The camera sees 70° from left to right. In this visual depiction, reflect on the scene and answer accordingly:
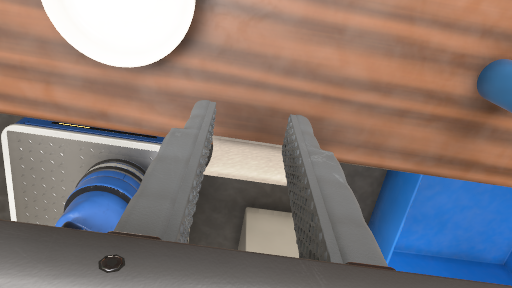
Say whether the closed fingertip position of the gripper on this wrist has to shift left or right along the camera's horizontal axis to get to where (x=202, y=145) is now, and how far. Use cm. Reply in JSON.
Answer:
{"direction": "left", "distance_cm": 1.8}

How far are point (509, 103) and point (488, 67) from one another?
7.2 cm

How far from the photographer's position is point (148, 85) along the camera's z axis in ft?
1.692

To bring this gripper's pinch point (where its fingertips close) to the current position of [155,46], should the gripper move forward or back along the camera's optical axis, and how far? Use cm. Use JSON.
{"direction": "forward", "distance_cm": 26.4}

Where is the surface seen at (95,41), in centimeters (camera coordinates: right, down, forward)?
(-20.4, -13.0, 46.8)

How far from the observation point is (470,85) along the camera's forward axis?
525 millimetres

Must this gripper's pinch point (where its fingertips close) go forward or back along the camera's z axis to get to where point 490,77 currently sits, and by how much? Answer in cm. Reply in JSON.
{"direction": "forward", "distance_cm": 28.4}

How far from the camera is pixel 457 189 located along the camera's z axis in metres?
1.428

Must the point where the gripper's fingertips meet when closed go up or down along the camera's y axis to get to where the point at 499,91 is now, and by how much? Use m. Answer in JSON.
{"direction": "up", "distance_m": 0.058}

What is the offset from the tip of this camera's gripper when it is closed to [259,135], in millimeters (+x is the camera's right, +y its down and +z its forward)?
(9, -3, 342)

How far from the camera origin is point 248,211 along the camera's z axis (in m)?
1.421

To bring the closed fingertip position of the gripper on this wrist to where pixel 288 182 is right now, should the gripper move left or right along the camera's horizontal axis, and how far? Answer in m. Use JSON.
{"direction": "right", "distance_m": 0.019}

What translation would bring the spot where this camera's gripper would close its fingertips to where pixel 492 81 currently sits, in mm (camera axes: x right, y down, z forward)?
(316, -73, 279)

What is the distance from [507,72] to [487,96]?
0.043m

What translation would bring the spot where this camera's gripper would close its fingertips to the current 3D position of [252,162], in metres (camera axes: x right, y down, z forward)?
(-0.001, 0.033, 0.267)

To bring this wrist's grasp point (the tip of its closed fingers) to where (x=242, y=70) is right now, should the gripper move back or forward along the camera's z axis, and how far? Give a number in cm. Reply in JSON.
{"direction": "forward", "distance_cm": 30.2}

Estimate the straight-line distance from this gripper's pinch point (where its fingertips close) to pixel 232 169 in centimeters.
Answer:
25.3

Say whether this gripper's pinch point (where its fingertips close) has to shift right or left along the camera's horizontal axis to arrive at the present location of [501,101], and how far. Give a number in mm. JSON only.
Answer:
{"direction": "right", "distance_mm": 319}

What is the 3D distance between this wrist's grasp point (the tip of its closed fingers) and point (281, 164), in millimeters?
279
